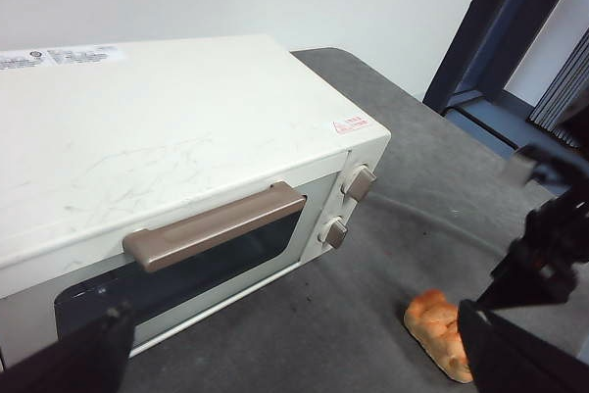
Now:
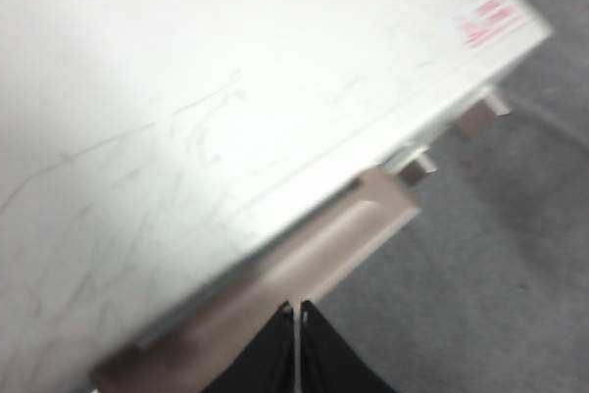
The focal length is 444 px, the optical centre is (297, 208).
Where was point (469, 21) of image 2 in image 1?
[342, 124]
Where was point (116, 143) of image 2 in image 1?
[147, 150]
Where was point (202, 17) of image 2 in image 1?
[193, 113]
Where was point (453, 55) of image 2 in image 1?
[327, 136]
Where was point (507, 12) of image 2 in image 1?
[364, 122]
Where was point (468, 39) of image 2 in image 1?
[339, 131]
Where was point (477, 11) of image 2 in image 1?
[348, 120]
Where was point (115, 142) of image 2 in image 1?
[147, 150]
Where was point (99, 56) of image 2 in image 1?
[142, 122]
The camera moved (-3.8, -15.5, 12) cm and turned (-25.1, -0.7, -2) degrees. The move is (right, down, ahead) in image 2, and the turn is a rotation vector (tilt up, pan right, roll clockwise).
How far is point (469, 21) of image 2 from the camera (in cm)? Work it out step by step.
In image 1: (342, 124)
Lens distortion: small
With the camera's turn undone = (342, 124) rotated by (25.1, 0.7, 2) degrees = (365, -110)
Disparity in y = -110 - 21 = -131 px
Pixels from centre = -110 - 208 = -318 px
Depth = (focal length · move down - pixels from centre · move ahead) / disparity = (444 · (-15.5) - (-318) · 12) / (-131) = (-6882 - (-3816)) / (-131) = -3066 / (-131) = 23.4 cm
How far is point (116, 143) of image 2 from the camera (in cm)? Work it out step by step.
In image 1: (147, 150)
Lens distortion: small
With the camera's turn undone = (147, 150) rotated by (25.1, 0.7, 2) degrees = (133, -81)
Disparity in y = -81 - 143 = -224 px
Pixels from centre = -81 - 208 = -289 px
Depth = (focal length · move down - pixels from centre · move ahead) / disparity = (444 · (-15.5) - (-289) · 12) / (-224) = (-6882 - (-3468)) / (-224) = -3414 / (-224) = 15.2 cm
